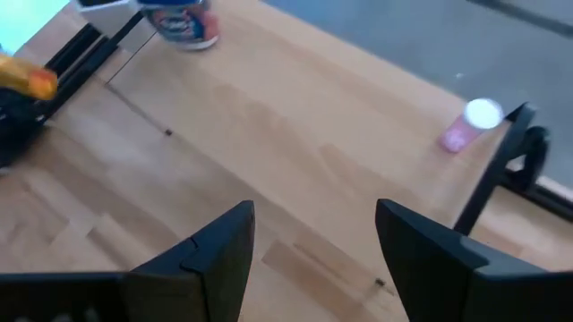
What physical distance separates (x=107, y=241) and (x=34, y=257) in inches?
4.71

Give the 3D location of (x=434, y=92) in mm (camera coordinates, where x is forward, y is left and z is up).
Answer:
(302, -148, 72)

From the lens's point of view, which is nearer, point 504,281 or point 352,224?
point 504,281

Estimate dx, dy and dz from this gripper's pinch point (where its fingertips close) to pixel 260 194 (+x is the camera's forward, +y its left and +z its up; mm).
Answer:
(177, 42, -14)

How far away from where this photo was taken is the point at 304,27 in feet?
1.137

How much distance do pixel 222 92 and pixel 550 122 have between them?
155.2 cm

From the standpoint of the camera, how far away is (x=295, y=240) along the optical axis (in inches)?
16.28

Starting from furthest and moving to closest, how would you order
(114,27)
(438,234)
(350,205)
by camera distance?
(114,27), (350,205), (438,234)

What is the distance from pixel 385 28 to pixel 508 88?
25.95 inches

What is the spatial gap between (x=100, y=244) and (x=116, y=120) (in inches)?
8.40

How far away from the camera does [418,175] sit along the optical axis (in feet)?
0.904

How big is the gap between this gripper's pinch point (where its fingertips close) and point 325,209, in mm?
168

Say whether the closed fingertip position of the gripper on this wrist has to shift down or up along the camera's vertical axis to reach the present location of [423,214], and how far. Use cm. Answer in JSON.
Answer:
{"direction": "down", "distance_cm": 2.9}

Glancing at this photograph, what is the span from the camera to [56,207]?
0.468m

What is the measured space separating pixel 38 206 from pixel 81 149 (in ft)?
0.360

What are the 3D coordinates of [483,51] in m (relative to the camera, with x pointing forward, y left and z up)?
(1.419, -0.939, 0.545)

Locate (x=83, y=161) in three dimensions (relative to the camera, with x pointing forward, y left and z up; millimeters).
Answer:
(491, 356, 1)

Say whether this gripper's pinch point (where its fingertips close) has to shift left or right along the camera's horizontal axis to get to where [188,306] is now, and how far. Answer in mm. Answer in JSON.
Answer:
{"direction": "left", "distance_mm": 29}

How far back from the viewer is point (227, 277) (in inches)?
2.91

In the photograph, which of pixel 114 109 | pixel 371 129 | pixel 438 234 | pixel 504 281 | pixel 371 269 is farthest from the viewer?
pixel 114 109

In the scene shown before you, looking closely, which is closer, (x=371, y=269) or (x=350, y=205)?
(x=371, y=269)

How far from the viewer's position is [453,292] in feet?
0.212

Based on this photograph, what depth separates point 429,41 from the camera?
1468mm

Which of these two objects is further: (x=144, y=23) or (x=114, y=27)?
(x=114, y=27)

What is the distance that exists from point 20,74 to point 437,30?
1691 millimetres

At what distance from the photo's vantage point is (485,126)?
0.220m

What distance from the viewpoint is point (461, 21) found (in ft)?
4.870
